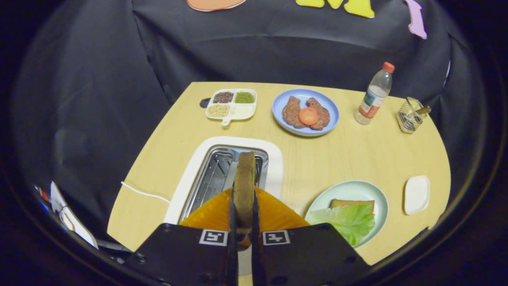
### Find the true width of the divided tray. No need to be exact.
16 cm, roughly.

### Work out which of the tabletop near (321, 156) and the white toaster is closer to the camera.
The white toaster, by the look of it.

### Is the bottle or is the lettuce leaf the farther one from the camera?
the bottle

